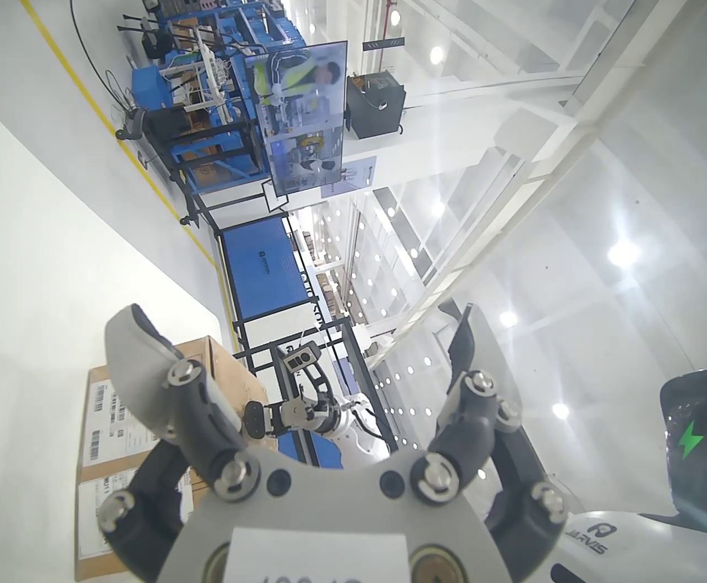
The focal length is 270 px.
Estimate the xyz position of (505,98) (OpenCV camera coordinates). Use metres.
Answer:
(2.457, -3.108, 4.261)

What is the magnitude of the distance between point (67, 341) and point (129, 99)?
3080 millimetres

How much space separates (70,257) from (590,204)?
7.064m

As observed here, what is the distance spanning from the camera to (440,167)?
4650mm

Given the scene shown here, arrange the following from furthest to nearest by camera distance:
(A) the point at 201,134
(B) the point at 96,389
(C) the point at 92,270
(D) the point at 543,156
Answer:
1. (D) the point at 543,156
2. (A) the point at 201,134
3. (C) the point at 92,270
4. (B) the point at 96,389

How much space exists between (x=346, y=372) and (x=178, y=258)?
2.355m

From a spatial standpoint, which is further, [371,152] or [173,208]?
[371,152]

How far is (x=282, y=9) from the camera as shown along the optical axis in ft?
13.929

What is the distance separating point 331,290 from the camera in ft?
21.667

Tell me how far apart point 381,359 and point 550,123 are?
5.630m

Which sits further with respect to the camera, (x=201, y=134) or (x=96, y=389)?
(x=201, y=134)

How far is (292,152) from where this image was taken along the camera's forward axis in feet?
8.742

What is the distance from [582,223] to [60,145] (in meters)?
7.346

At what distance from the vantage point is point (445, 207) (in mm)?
6441

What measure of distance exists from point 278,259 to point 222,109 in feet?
6.128

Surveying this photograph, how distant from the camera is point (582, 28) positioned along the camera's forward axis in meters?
3.676

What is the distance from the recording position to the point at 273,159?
2.639 m

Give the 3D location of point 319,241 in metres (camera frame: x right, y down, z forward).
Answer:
(-0.842, -1.239, 6.527)

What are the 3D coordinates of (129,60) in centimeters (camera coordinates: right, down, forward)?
(-225.6, -234.9, 234.3)

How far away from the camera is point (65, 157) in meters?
1.199

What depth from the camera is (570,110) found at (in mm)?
4250

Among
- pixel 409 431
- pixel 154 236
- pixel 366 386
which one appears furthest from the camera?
pixel 409 431

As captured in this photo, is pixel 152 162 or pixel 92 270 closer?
pixel 92 270
